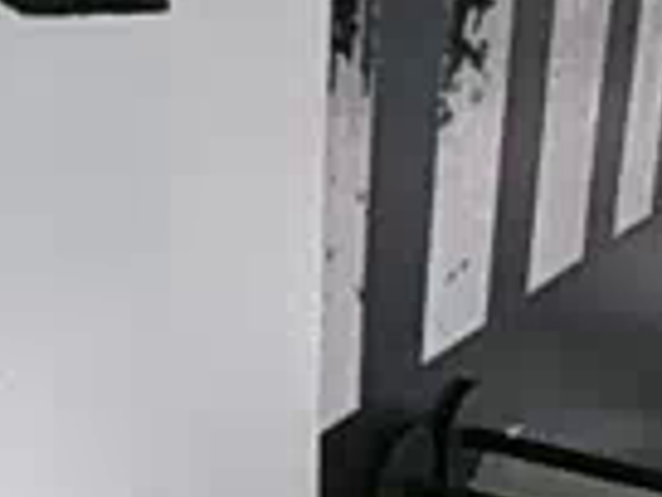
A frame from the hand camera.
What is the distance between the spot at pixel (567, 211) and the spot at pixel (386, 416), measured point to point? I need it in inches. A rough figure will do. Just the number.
50
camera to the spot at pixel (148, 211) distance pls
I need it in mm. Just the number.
579
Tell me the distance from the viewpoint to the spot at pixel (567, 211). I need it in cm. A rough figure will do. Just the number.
356
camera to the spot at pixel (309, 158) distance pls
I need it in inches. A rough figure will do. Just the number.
27
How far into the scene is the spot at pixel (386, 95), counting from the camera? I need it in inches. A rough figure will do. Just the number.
92
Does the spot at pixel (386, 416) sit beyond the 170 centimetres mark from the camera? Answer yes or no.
yes
